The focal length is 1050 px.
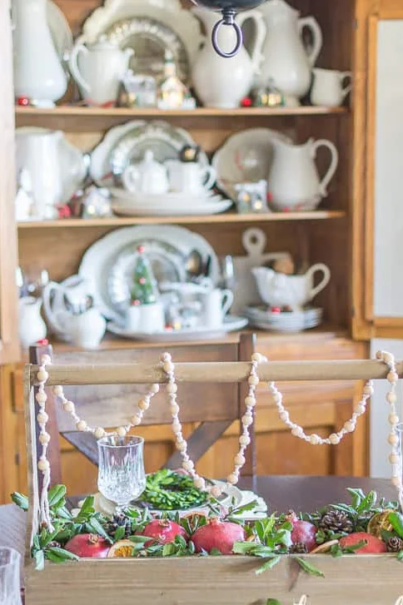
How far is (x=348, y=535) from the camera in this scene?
4.23 ft

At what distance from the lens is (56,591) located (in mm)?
1240

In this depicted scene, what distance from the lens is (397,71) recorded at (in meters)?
2.82

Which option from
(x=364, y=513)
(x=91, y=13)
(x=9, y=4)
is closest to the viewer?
(x=364, y=513)

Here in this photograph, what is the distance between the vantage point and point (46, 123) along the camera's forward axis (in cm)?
303

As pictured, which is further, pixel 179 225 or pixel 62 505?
pixel 179 225

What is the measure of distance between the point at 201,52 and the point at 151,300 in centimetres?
73

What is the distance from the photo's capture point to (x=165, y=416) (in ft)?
6.79

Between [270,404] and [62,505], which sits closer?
[62,505]

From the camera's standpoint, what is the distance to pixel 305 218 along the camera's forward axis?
10.1 ft

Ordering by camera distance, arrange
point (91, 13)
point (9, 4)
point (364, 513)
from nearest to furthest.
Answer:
point (364, 513)
point (9, 4)
point (91, 13)

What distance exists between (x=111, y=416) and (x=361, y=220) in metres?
1.16

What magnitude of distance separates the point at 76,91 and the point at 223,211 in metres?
0.56

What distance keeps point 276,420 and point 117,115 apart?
0.96 m

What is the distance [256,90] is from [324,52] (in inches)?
9.5

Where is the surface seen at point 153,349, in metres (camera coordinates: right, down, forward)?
(-0.10, 0.10, 2.12)

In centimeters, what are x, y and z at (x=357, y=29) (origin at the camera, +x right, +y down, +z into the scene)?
(42, -74, 283)

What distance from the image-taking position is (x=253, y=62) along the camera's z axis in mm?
2984

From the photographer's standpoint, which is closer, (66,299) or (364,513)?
(364,513)

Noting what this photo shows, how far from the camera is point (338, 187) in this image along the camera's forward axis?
3.13 metres

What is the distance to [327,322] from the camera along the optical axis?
124 inches

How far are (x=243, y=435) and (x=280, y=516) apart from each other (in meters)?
0.27

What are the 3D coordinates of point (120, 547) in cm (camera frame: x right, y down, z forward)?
(-10, 30, 128)
